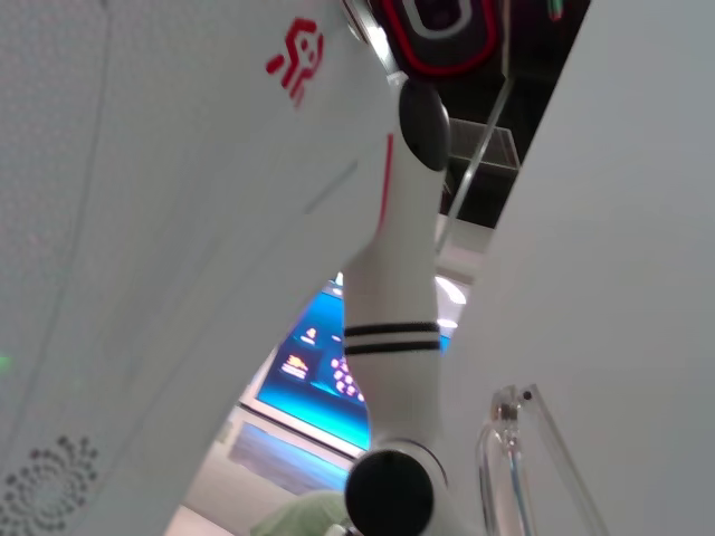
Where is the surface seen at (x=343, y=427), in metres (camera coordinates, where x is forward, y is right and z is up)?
(4.582, -0.148, -1.059)

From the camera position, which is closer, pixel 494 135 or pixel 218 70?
pixel 218 70

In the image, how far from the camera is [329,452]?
179.03 inches

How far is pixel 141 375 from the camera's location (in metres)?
0.252

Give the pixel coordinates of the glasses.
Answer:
(520, 462)

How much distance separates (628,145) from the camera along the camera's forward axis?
2.747ft

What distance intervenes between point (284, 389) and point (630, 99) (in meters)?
4.218

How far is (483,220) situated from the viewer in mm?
3696

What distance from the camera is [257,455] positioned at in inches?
166.02

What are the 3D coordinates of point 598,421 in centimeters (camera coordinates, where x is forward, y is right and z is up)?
(73.3, 25.0, -16.2)

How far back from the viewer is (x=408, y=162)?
0.438 meters

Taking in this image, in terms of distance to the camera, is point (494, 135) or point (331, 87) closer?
point (331, 87)

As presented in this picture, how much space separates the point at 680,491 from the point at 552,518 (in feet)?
0.425

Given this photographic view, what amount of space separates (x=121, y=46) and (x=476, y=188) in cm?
363.7

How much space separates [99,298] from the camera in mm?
218

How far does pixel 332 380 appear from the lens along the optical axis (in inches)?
185.82

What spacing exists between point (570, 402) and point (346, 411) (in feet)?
13.001

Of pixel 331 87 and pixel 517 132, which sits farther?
pixel 517 132
